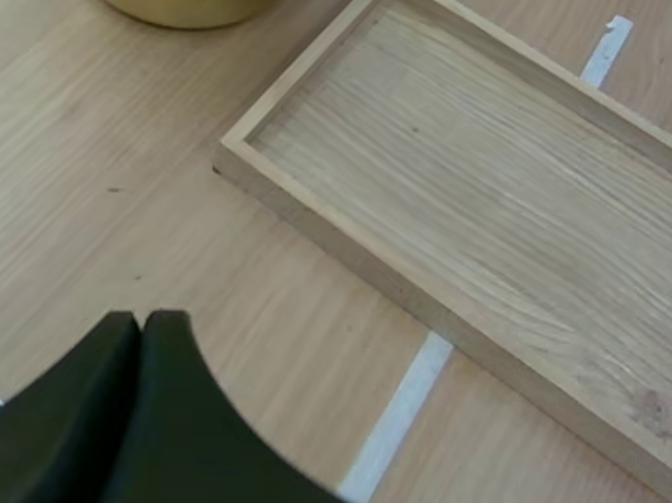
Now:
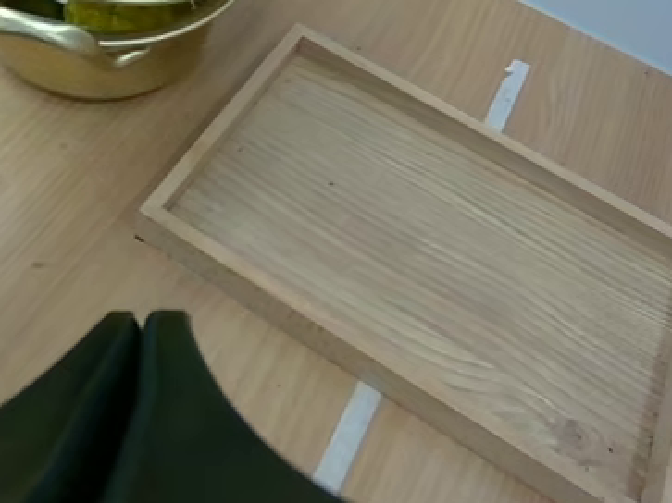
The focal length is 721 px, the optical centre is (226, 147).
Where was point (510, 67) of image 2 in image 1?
[611, 23]
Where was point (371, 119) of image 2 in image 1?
[461, 66]
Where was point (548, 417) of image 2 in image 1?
[628, 385]
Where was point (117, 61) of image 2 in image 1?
out of view
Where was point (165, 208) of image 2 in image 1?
[246, 141]
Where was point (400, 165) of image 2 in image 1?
[489, 116]
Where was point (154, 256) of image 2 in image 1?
[230, 189]
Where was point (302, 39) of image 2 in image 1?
out of view
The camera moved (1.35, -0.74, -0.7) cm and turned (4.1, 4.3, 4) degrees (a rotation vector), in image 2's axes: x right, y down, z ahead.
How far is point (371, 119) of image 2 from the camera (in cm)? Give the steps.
Match in image 1: (461, 66)
Lens distortion: small
Corrected for the turn = (461, 66) rotated by (-4.1, -4.3, -4) degrees = (397, 105)
Disparity in x = 397 - 371 = 26 px
Pixels from centre = 397 - 226 = 171 px
Depth = (focal length * move right - pixels from centre * move ahead) / disparity = (721 * 1.35 - 171 * (-0.7)) / 26 = (973.35 - (-119.7)) / 26 = 1093.05 / 26 = 42.0 cm
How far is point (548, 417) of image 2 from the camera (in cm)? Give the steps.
Match in image 1: (628, 385)
Lens distortion: small
Corrected for the turn = (628, 385) rotated by (-4.1, -4.3, -4) degrees = (586, 406)
Disparity in x = 586 - 548 = 38 px
Pixels from centre = 586 - 226 = 360 px
Depth = (focal length * move right - pixels from centre * move ahead) / disparity = (721 * 1.35 - 360 * (-0.7)) / 38 = (973.35 - (-252)) / 38 = 1225.35 / 38 = 32.2 cm
